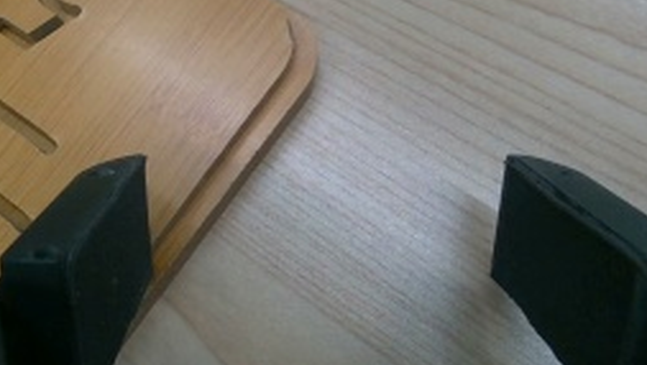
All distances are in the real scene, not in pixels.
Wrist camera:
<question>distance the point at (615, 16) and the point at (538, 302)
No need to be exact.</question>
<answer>77 mm</answer>
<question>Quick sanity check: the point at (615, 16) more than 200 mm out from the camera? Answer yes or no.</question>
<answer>No</answer>
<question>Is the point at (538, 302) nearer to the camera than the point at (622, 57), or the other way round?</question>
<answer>The point at (538, 302)</answer>
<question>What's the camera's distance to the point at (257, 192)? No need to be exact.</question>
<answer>117 mm</answer>
